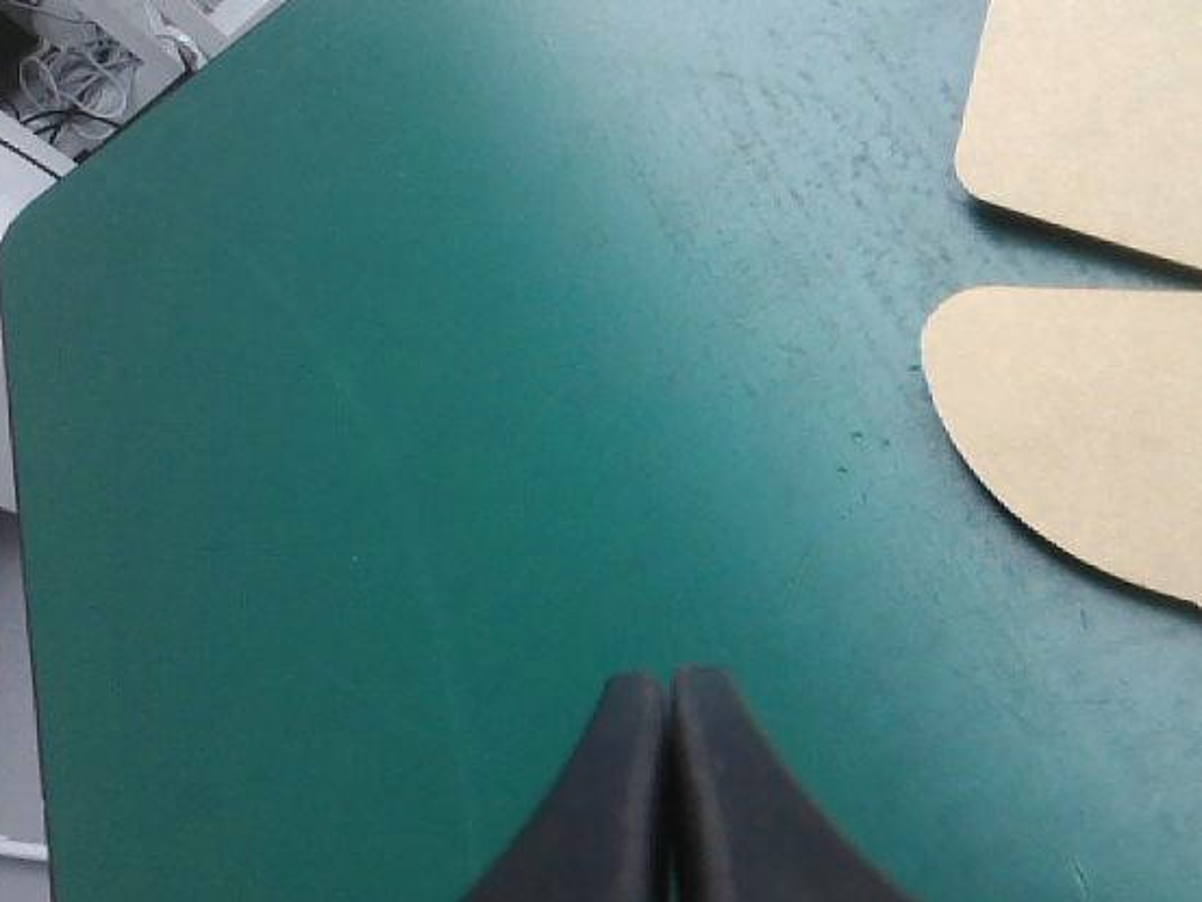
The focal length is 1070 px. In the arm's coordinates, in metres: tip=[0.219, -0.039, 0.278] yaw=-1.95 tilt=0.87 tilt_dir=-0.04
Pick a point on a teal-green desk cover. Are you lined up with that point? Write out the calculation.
Teal-green desk cover: pixel (468, 348)
Where the gripper would land if lowered vertically: (946, 881)
Error right in the picture ≈ -0.172 m
Error up in the picture ≈ 0.223 m
Picture right, in the arm's axes = (cos(yaw), sin(yaw)) = (cos(-1.95), sin(-1.95)) = (-0.370, -0.929)
Picture up, in the arm's axes = (-sin(yaw), cos(yaw)) = (0.929, -0.370)
Move = error right × picture right + error up × picture up = -0.172 × (-0.370, -0.929) + 0.223 × (0.929, -0.370) = (0.271, 0.077) m
Target = tip + move = (0.219, -0.039) + (0.271, 0.077) = (0.490, 0.038) m
Distance to move = √(0.271² + 0.077²) = 0.282 m
Lined up (within 0.02 m)? 0.282 ≥ 0.02, so no
